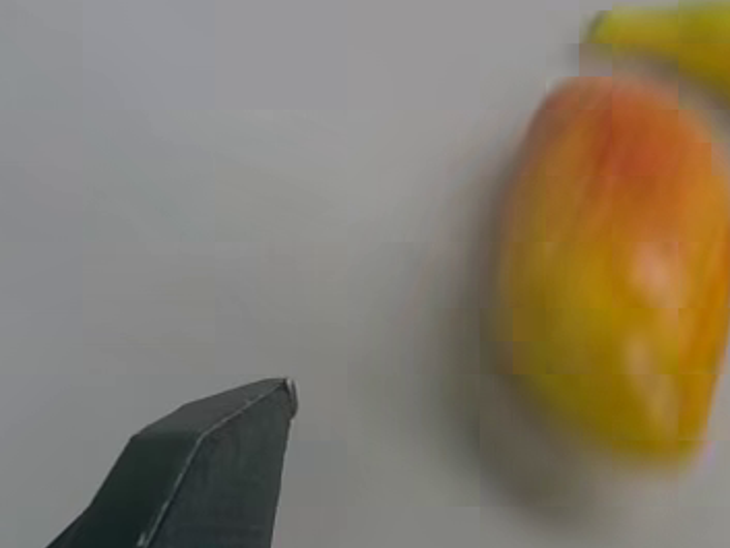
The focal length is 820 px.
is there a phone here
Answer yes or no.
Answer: No.
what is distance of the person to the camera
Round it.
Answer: I don't see the person anywhere in the frame.
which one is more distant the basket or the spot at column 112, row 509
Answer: This photo doesn't show any basket.
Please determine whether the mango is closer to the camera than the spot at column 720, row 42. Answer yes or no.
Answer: Yes.
